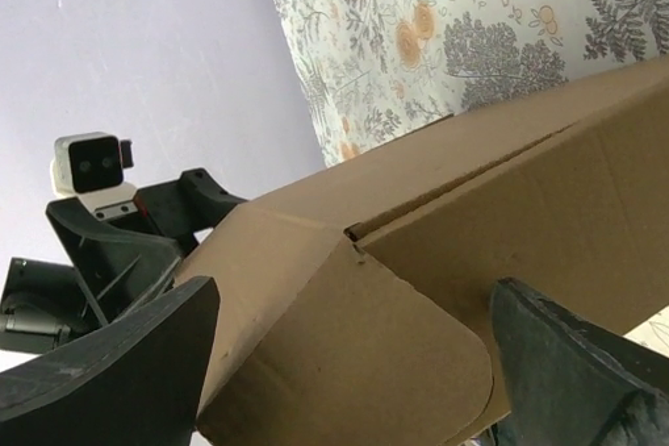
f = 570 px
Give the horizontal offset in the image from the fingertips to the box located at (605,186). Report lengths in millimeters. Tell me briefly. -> Around 72 mm right.
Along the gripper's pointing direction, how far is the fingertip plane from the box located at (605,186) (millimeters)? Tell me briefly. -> 29 mm ahead.
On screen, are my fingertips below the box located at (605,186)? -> Yes.
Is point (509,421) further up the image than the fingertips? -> No.
